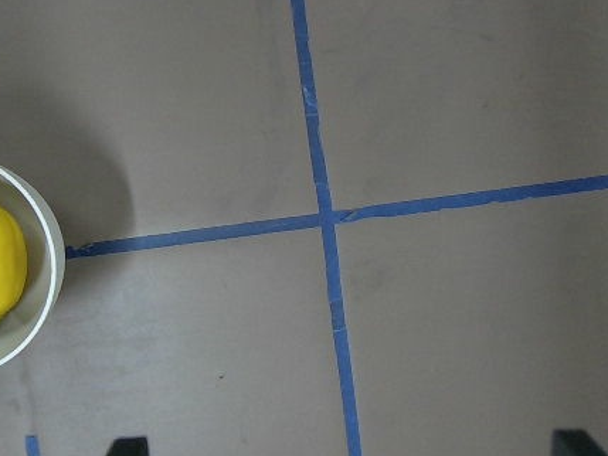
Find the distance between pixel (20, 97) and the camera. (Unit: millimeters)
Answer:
479 millimeters
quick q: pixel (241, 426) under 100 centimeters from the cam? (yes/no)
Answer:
yes
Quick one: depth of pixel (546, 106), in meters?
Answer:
0.470 meters
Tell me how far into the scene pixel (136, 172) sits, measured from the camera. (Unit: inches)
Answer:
19.0 inches
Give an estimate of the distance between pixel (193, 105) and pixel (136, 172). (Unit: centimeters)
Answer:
6.5 centimeters
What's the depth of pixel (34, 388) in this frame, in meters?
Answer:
0.508 meters
